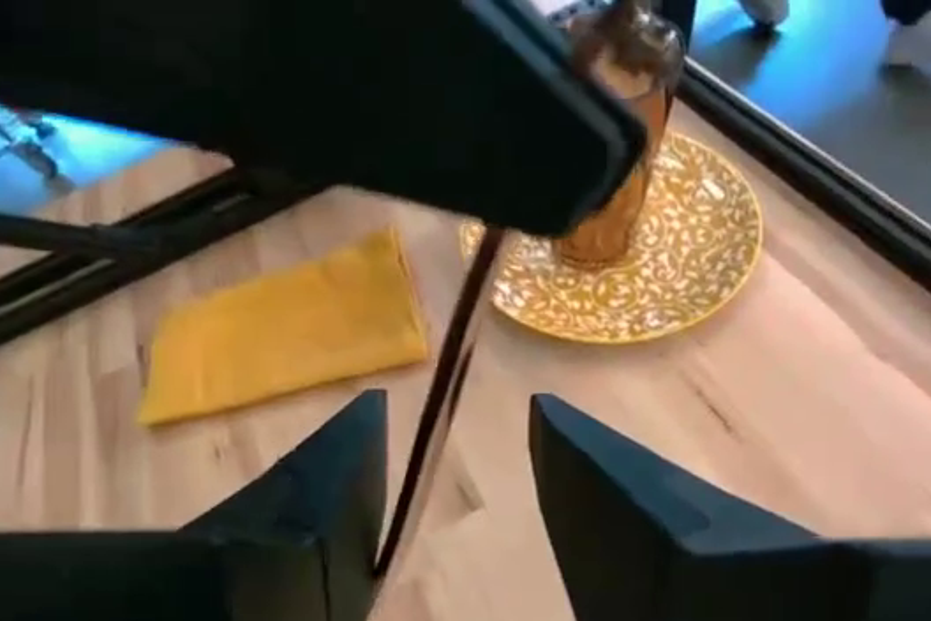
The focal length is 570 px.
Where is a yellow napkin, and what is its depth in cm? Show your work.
Position in the image: (316, 325)
Endpoints: (150, 359), (413, 293)
Span in pixels = sqrt((413 - 150)**2 + (359 - 293)**2) = 271 px
True span ~ 22.6 cm
Depth = focal length * true span / span in pixels = 570 * 22.6 / 271 = 47.5 cm
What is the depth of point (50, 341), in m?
0.528
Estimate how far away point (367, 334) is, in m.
0.435
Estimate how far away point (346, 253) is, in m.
0.486
